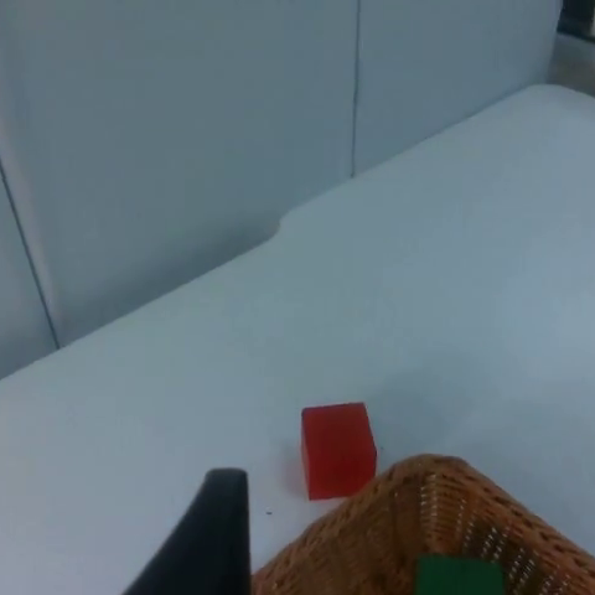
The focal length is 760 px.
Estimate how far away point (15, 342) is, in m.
0.698
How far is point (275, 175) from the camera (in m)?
0.814
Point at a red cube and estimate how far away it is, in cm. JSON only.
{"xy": [340, 451], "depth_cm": 53.1}
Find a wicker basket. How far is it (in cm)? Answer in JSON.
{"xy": [430, 507], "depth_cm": 50.5}
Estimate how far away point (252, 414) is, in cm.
63.3
